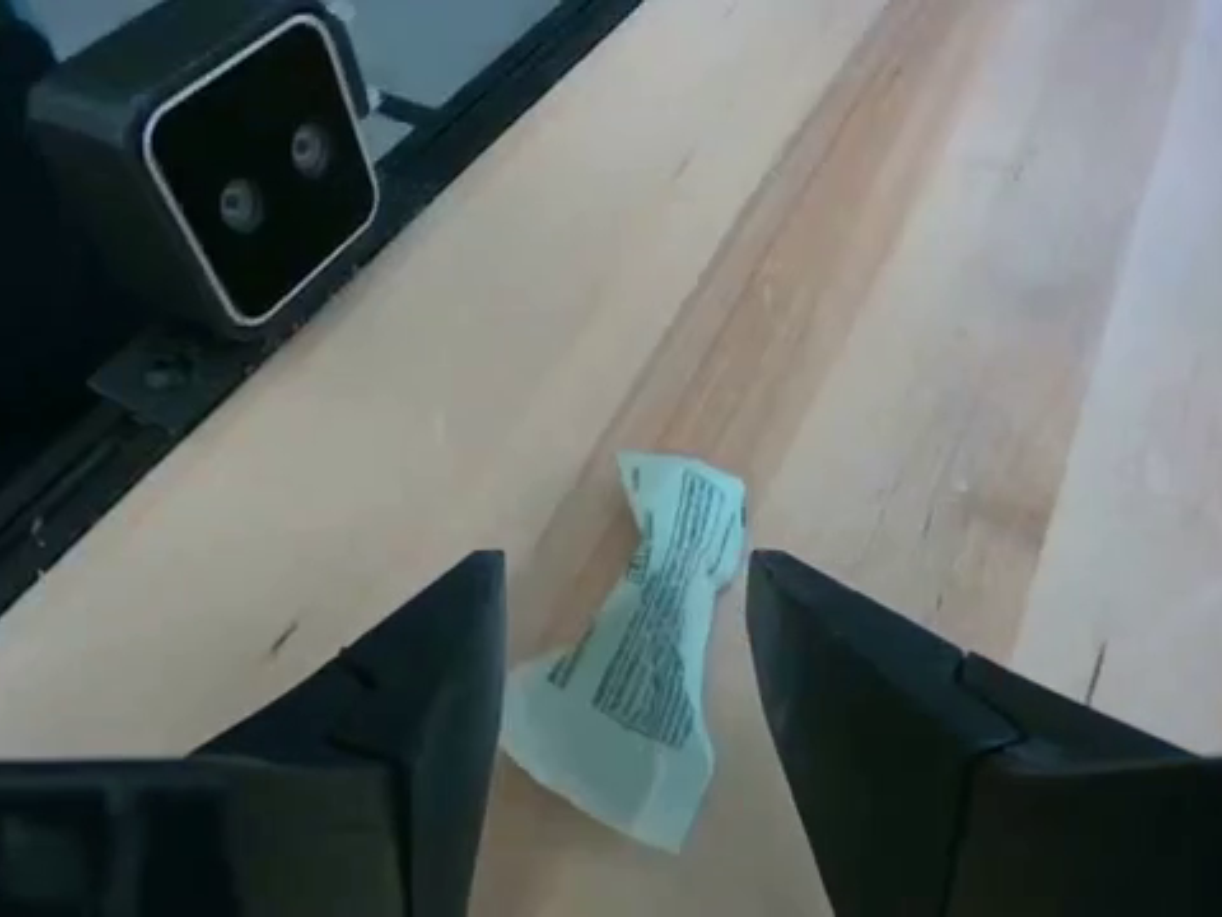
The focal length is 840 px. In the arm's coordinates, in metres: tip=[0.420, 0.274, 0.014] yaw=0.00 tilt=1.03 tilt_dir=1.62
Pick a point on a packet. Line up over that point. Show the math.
Packet: at (647, 648)
Where the gripper would land: (645, 623)
Error right in the image ≈ 0.000 m
Error up in the image ≈ -0.003 m
Image right, in the arm's axes = (cos(yaw), sin(yaw)) = (cos(0.00), sin(0.00)) = (1.000, 0.000)
Image up, in the arm's axes = (-sin(yaw), cos(yaw)) = (0.000, 1.000)
Move = error right × image right + error up × image up = 0.000 × (1.000, 0.000) + (-0.003) × (0.000, 1.000) = (0.000, -0.003) m
Target = tip + move = (0.420, 0.274) + (0.000, -0.003) = (0.420, 0.271) m
Length of the move = √(0.000² + (-0.003)²) = 0.003 m
Lined up to begin with (within 0.02 m)? 0.003 < 0.02, so yes
